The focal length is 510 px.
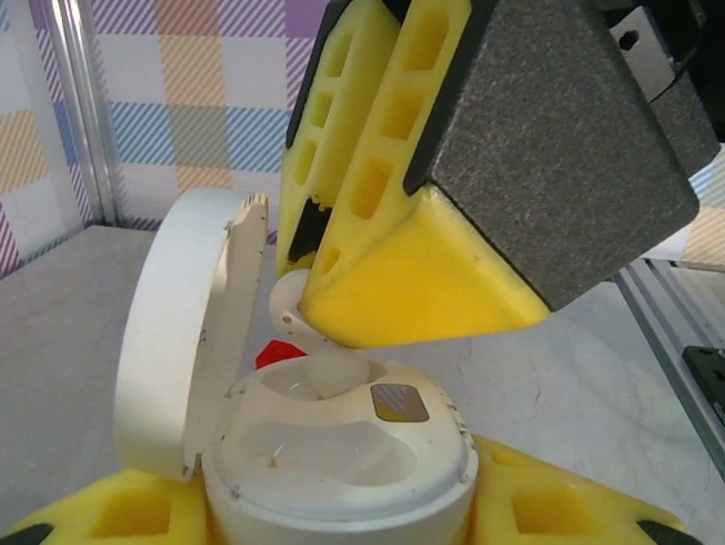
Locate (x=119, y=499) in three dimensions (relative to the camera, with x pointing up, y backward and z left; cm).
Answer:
(-3.0, -6.5, 3.2)

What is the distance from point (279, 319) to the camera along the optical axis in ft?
0.313

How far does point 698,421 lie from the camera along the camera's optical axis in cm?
41.1

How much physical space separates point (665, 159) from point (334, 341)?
0.204 feet

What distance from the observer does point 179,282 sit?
0.172 feet

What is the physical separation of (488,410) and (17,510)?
339 millimetres

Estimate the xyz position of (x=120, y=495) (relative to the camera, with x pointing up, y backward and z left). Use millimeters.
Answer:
(-30, -65, 32)

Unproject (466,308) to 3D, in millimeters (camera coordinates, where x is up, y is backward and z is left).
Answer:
(-6, -82, -16)

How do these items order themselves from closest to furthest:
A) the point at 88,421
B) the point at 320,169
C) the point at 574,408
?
the point at 320,169 → the point at 88,421 → the point at 574,408

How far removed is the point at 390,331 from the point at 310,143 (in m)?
0.046

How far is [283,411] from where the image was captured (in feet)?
0.249

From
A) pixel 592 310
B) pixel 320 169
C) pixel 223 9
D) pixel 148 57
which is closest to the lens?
pixel 320 169

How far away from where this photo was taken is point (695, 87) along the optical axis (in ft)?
0.301

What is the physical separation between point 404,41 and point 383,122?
0.043ft

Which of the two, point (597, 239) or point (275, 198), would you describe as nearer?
point (597, 239)

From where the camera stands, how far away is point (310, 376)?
3.46 inches

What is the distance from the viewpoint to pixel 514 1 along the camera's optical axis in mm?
63

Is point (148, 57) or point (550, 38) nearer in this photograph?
point (550, 38)

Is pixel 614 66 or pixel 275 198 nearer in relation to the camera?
pixel 614 66

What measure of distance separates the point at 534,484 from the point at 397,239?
0.038 metres

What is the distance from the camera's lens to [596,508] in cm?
6.4

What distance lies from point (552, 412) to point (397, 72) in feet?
1.275

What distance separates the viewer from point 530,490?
0.221ft
